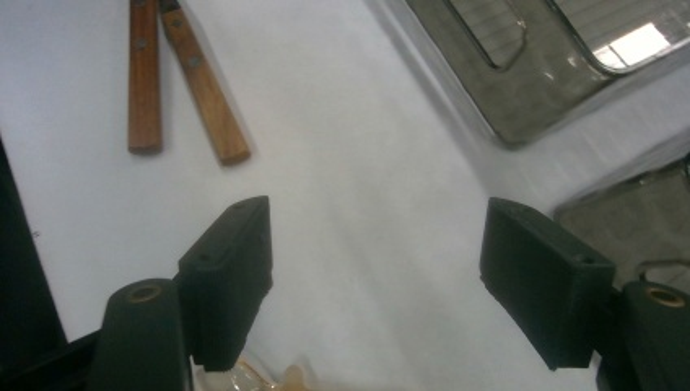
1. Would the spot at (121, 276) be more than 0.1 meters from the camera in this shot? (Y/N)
Y
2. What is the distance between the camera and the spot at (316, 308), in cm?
17.3 centimeters
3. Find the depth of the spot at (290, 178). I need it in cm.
19.0 centimeters
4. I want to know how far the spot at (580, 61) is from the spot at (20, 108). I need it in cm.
27.3 centimeters
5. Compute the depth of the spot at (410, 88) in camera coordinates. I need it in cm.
20.8 centimeters
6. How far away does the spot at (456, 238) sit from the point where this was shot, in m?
0.186 meters
